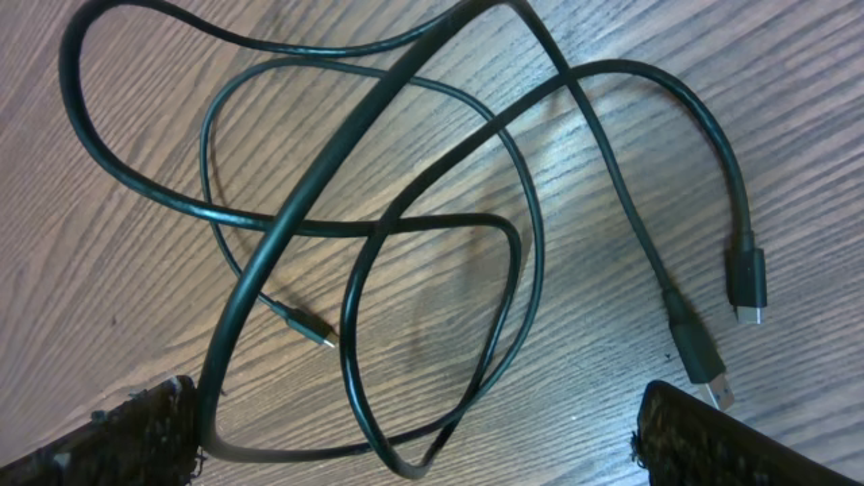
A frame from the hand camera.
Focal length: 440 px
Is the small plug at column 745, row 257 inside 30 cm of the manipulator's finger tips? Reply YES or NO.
YES
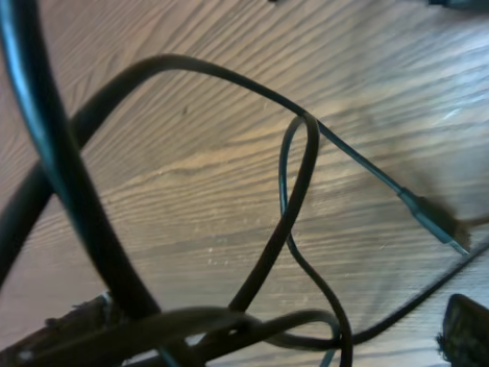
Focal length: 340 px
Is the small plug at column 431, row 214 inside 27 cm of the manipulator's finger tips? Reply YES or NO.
YES
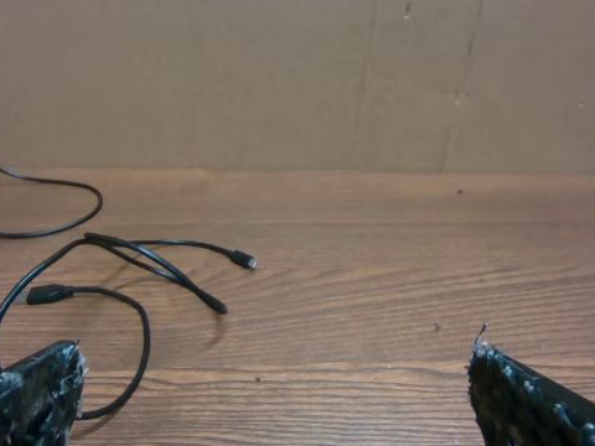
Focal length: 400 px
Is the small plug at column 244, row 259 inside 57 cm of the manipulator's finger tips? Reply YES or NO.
YES
